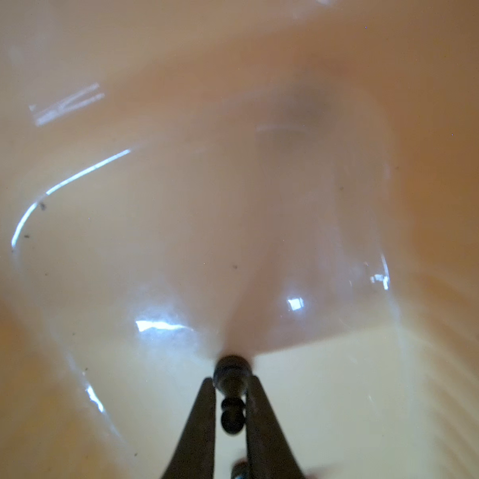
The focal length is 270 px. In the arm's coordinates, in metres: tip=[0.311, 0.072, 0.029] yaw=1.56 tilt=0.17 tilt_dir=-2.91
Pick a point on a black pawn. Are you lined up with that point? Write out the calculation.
Black pawn: pixel (232, 418)
Spot straight below the gripper: (225, 367)
Gap right in the image: about 0.003 m
Gap up in the image: about -0.005 m
Image right, in the arm's axes = (cos(yaw), sin(yaw)) = (cos(1.56), sin(1.56)) = (0.011, 1.000)
Image up, in the arm's axes = (-sin(yaw), cos(yaw)) = (-1.000, 0.011)
Move = gap right * image right + gap up * image up = 0.003 * (0.011, 1.000) + (-0.005) * (-1.000, 0.011) = (0.005, 0.003) m
Target = tip + move = (0.311, 0.072) + (0.005, 0.003) = (0.316, 0.075) m
Length of the move = sqrt(0.005^2 + 0.003^2) = 0.006 m
Lined up (within 0.02 m)? 0.006 < 0.02, so yes
